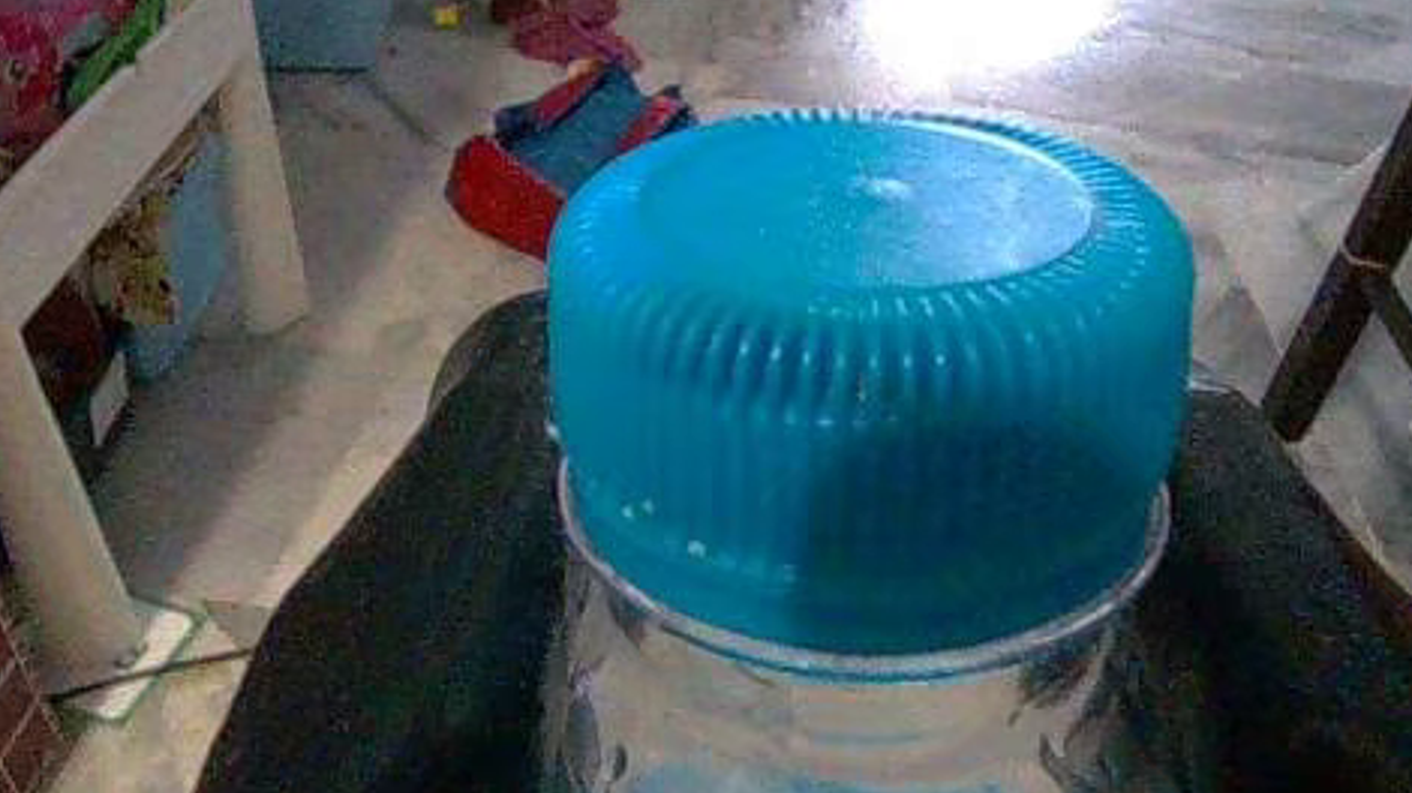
Quick check: width of the blue ribbed cap in centimetres?
I'd put it at 3.2cm.
